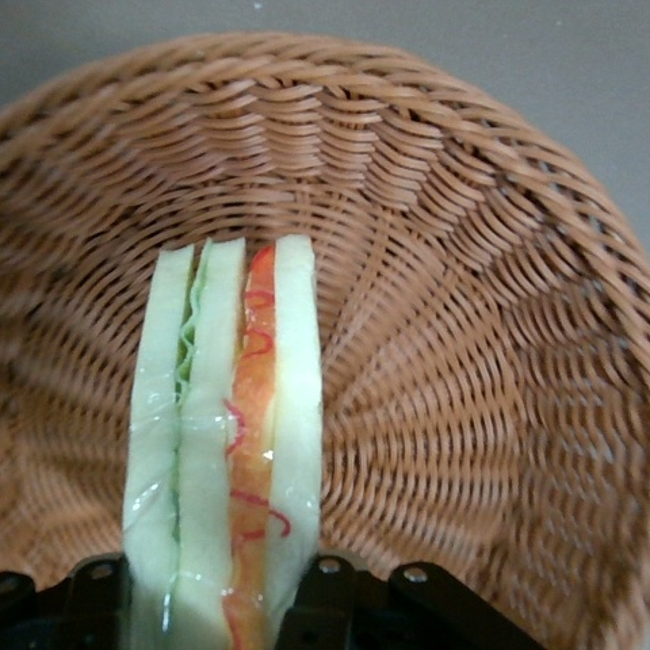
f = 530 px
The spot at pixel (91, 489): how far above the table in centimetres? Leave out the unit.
1.6

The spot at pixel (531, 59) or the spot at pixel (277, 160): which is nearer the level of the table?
spot at pixel (531, 59)

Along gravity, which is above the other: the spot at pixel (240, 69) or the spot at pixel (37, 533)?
spot at pixel (240, 69)

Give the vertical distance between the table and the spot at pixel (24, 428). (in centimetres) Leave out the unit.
2.0

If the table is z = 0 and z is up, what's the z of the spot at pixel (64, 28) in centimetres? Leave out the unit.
0.0

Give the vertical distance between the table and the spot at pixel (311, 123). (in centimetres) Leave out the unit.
3.7

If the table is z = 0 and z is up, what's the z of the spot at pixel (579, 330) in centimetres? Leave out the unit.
4.3

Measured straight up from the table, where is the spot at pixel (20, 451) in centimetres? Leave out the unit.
2.1

